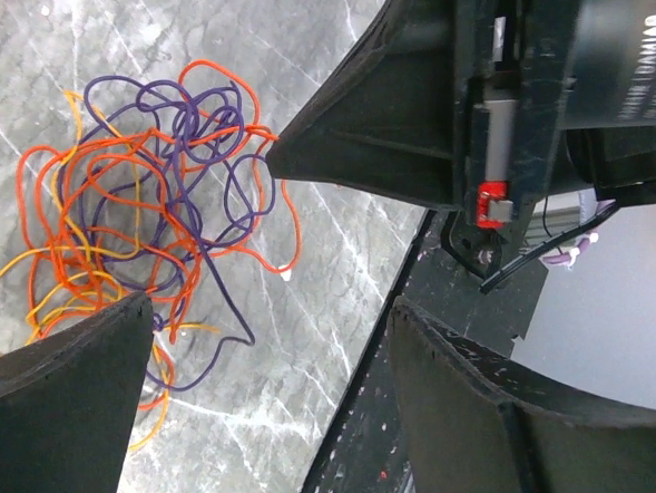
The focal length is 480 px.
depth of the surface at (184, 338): 0.246 m
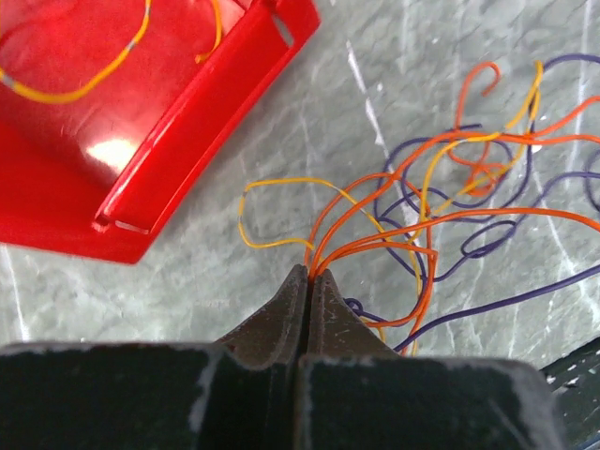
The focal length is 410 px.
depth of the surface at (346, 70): 0.189 m
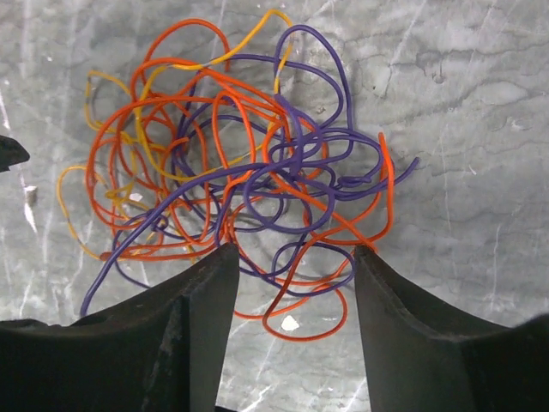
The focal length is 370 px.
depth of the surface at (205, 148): 0.179 m
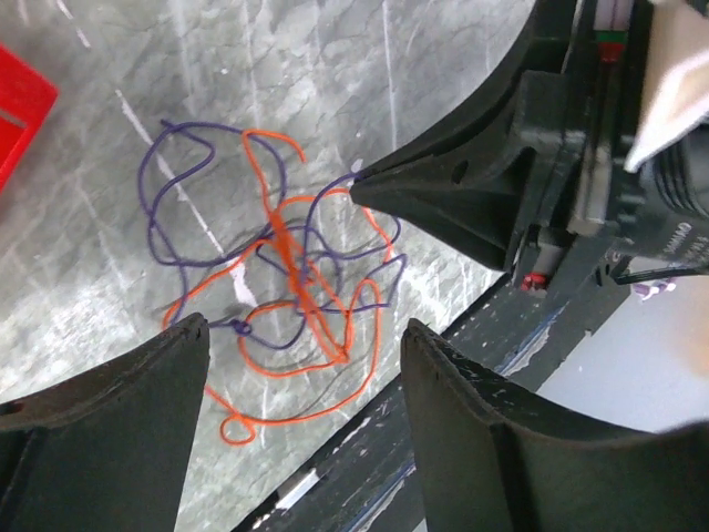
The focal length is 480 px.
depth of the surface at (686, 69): 0.107 m
